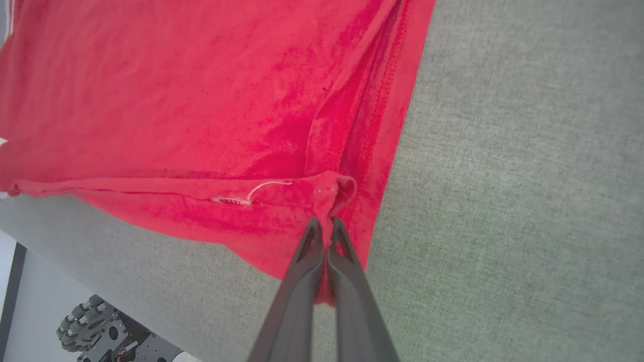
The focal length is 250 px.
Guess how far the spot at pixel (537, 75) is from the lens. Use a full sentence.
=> In camera coordinates, the spot at pixel (537, 75) has a depth of 11.2 centimeters.
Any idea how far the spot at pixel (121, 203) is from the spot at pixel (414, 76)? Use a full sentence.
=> The distance of the spot at pixel (121, 203) from the spot at pixel (414, 76) is about 20.2 centimeters.
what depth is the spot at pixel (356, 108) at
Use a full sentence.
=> From the look of it, the spot at pixel (356, 108) is 12.3 centimeters from the camera.
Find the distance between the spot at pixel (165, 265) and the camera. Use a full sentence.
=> In this image, the depth of the spot at pixel (165, 265) is roughly 17.2 centimeters.
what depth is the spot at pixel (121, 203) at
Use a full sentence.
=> The spot at pixel (121, 203) is at a depth of 16.8 centimeters.
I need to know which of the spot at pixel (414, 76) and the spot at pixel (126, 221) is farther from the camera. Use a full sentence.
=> Seen from the camera, of the spot at pixel (414, 76) and the spot at pixel (126, 221) the further one is the spot at pixel (126, 221).
